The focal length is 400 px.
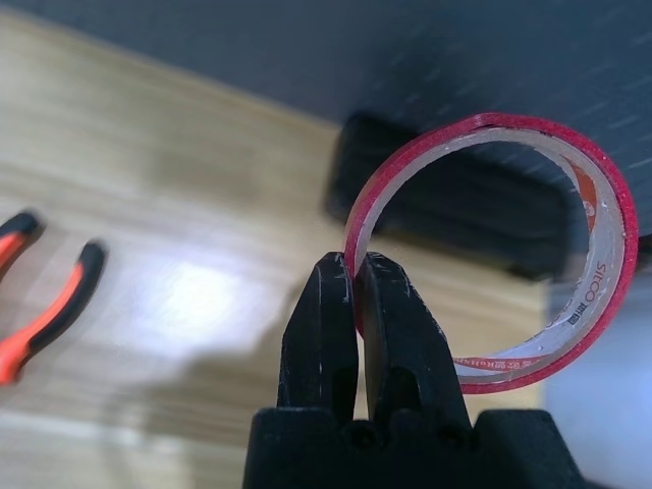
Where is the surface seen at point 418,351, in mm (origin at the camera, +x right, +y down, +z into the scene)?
(21, 23, 86)

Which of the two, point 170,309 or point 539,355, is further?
point 170,309

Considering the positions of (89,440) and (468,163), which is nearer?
(89,440)

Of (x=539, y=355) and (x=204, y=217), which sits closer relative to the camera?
(x=539, y=355)

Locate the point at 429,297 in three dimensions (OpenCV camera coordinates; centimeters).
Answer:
(8.7, 4.1, 31.4)

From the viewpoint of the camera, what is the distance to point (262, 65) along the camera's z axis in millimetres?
262

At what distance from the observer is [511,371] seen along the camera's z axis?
0.14m

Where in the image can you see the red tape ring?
(601, 265)

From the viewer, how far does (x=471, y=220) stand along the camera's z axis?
299 millimetres

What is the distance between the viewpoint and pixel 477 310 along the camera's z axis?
1.062 ft

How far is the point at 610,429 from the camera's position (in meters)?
0.58

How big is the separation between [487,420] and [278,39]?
0.23 metres

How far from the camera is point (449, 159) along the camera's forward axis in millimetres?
305

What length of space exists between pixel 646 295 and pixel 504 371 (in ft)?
1.93

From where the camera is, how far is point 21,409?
0.732ft

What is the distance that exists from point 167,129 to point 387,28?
0.539 feet

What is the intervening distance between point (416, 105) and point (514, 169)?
0.355ft

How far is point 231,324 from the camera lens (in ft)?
0.88
